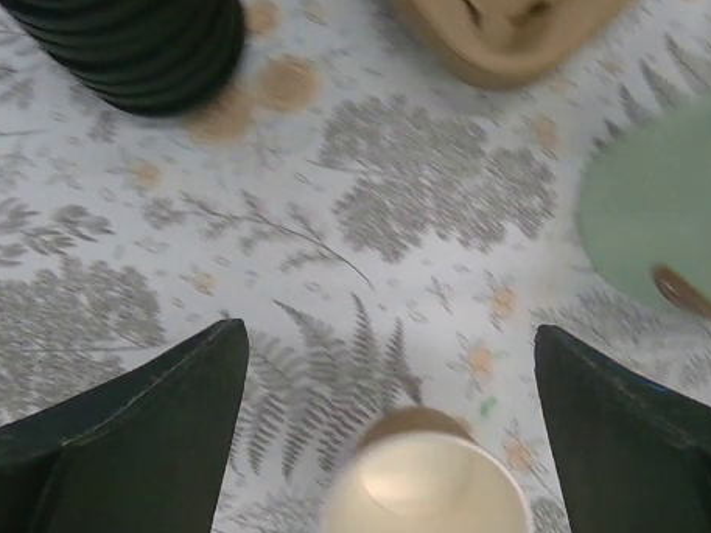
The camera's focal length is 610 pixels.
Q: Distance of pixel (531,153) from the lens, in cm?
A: 32.8
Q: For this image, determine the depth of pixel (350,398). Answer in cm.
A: 33.8
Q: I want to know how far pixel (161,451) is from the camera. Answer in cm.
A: 9.9
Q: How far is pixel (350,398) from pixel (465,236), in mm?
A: 109
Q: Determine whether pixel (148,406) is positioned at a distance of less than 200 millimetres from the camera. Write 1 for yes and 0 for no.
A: 1
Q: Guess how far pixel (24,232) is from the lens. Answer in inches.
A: 13.5
